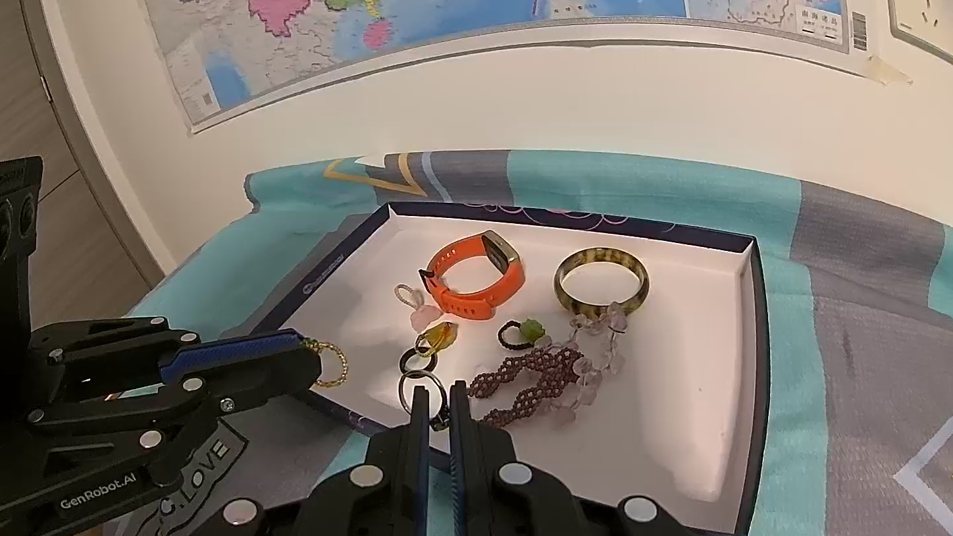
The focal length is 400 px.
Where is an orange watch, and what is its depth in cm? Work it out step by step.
Position in the image: (478, 304)
Edge pixels: (440, 308), (508, 243)
Size in the image = √((508 − 440)² + (308 − 243)²) = 94 px
Real size ≈ 6.2 cm
Depth = focal length × real size / size in the image = 400 × 6.2 / 94 = 26.4 cm
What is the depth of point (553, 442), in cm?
17.7
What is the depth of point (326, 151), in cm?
47.4
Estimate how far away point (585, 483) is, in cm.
15.7
